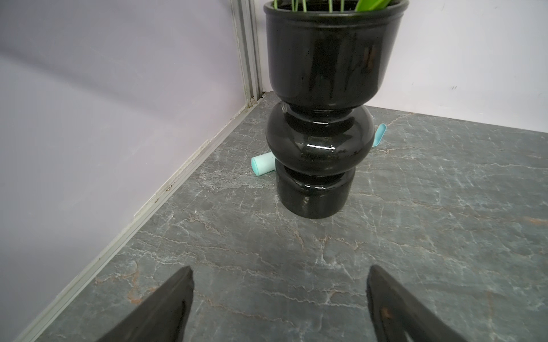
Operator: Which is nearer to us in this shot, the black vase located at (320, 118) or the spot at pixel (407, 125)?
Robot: The black vase located at (320, 118) is in front.
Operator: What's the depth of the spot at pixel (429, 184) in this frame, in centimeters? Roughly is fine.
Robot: It's roughly 25 cm from the lens.
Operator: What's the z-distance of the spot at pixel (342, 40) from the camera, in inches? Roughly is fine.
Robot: 5 in or so.
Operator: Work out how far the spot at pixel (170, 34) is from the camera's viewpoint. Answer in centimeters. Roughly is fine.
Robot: It's 28 cm away.
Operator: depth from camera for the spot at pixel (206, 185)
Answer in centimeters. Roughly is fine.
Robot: That's 27 cm.
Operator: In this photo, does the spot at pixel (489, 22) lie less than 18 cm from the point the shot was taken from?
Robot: nope
